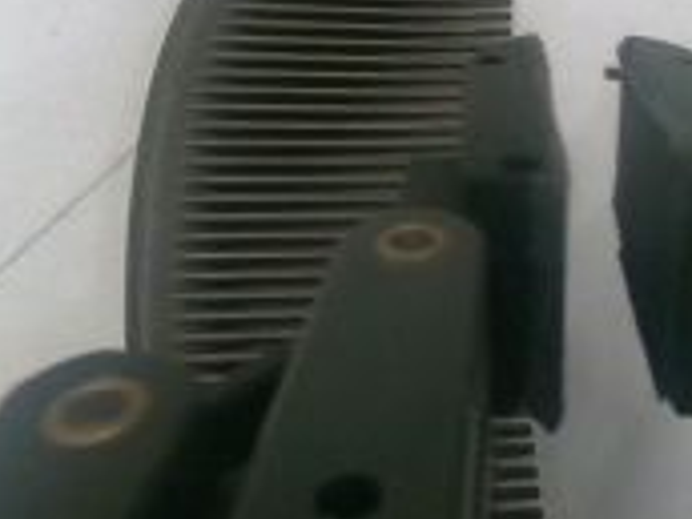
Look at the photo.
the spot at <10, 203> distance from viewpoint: 13.4 cm
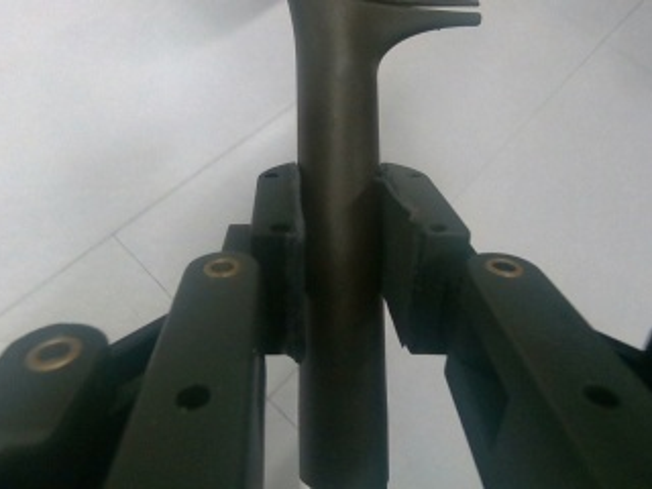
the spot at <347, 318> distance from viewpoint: 9.8 cm
